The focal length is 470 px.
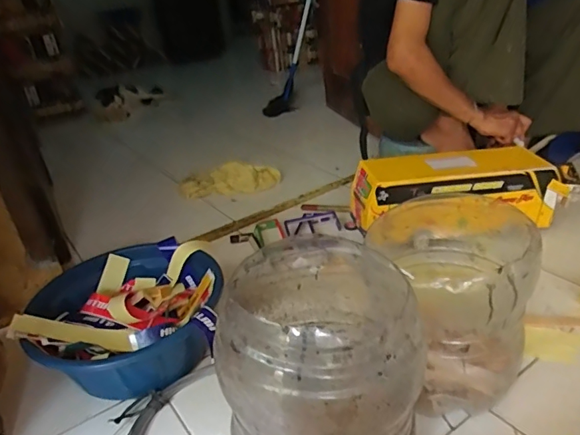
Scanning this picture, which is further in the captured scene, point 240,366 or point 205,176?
point 205,176

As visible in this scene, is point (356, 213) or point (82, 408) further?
point (356, 213)

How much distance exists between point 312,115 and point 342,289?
1.50 meters

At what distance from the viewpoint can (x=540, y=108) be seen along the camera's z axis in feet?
4.24

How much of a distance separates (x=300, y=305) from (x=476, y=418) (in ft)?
1.11

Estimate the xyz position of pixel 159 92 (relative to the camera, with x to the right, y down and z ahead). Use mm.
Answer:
(-742, -705, 2735)

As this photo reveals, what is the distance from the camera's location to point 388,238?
83.2 cm

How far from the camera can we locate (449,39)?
42.21 inches

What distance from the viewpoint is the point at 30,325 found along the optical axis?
2.635 feet

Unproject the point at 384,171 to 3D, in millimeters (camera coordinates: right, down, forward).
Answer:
(210, -99, 1052)

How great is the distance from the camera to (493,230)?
77.2cm

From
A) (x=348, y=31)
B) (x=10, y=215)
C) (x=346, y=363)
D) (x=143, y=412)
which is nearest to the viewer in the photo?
(x=346, y=363)

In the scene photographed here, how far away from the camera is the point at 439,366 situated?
66.0 cm

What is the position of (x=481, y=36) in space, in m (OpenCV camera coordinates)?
(0.416, -0.389, 1.052)

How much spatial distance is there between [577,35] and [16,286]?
1.46 metres

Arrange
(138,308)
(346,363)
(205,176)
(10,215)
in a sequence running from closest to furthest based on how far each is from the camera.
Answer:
(346,363)
(138,308)
(10,215)
(205,176)

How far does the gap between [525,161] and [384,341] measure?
813 mm

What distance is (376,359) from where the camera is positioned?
0.44 metres

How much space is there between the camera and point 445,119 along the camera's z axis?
4.036ft

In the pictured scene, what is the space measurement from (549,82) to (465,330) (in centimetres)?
92.4

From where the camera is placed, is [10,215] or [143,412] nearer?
[143,412]

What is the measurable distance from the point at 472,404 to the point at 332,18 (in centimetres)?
173.9

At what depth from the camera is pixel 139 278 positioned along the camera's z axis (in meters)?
1.01
